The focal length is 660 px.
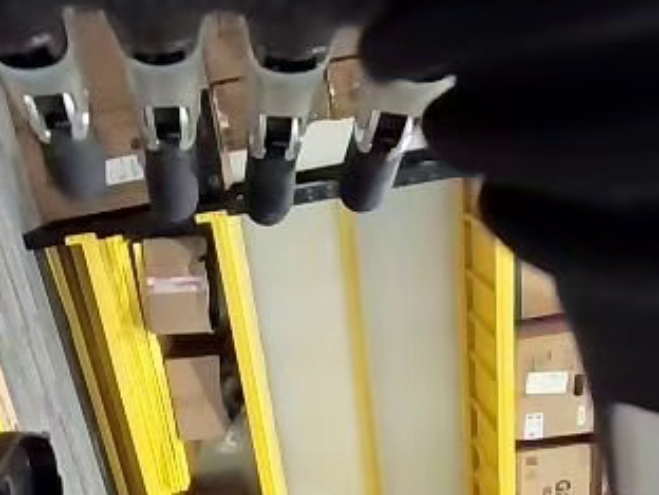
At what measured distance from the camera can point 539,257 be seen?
0.15 meters

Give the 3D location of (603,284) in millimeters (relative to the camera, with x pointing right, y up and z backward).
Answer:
(42, -7, -114)

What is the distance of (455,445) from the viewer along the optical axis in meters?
2.34

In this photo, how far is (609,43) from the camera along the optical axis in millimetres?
105

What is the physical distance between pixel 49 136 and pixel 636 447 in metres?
0.18

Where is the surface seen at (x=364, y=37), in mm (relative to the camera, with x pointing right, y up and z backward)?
(4, 25, -91)

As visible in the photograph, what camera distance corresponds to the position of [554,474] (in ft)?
6.65

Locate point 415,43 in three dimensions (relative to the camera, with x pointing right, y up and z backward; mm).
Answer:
(9, 23, -86)

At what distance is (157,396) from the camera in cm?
180.2

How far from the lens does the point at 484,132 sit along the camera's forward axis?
0.12 metres

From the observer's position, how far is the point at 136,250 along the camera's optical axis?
5.612 feet

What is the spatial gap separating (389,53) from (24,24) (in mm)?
53

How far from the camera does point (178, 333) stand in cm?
186.5

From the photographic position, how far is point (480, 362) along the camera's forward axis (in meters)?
2.08
